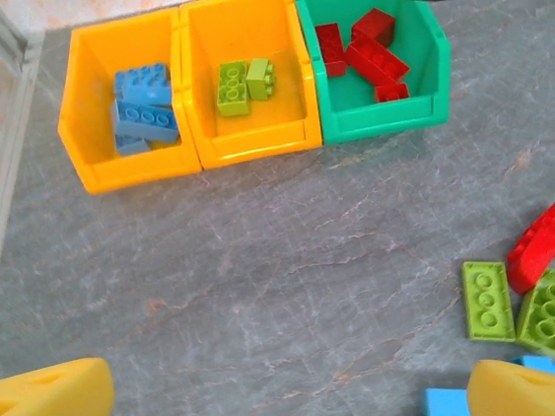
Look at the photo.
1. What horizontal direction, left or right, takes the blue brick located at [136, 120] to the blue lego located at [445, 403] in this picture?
Right
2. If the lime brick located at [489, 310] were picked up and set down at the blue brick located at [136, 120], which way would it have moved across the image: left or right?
Left
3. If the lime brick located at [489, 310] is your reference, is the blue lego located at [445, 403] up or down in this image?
Down
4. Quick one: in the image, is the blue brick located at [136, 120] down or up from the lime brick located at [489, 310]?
Up
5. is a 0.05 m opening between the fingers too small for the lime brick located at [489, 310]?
No
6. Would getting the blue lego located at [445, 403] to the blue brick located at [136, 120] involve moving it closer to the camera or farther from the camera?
Farther
